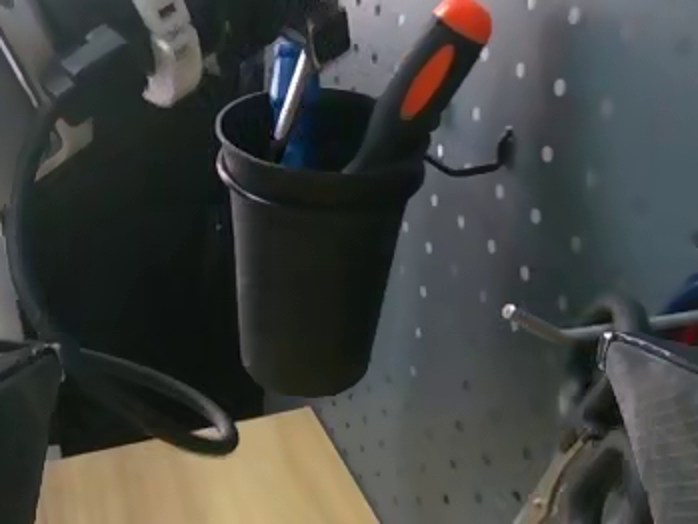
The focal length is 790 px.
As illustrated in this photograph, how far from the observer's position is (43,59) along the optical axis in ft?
0.662

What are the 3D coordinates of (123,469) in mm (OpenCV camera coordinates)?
(-157, 145, 533)

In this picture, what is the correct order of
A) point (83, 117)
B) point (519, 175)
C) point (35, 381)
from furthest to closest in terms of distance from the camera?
point (519, 175), point (83, 117), point (35, 381)

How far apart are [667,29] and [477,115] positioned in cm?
10.6

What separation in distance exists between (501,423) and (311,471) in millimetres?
195

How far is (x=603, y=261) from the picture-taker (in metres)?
0.299

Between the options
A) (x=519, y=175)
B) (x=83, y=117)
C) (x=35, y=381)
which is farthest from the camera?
(x=519, y=175)

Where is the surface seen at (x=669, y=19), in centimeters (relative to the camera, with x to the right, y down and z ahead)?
(9.6, -7.4, 25.5)

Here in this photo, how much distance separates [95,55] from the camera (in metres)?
0.203

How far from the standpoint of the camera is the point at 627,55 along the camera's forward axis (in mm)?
272

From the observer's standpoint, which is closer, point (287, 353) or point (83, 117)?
point (83, 117)

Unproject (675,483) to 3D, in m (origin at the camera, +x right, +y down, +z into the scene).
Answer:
(0.037, 0.025, 0.092)

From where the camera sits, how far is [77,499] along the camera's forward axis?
50.7 cm

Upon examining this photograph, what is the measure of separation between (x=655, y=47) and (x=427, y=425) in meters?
0.260

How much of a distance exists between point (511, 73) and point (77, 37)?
0.184m

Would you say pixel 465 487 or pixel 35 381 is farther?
pixel 465 487

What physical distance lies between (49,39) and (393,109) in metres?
0.131

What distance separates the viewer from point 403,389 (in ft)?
1.615

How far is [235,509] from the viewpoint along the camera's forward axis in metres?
0.502

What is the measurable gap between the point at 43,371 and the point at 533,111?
0.260 metres

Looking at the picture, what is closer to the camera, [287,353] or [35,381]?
[35,381]

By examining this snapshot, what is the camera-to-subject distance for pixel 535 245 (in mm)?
334

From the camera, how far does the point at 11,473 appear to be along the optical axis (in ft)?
0.267
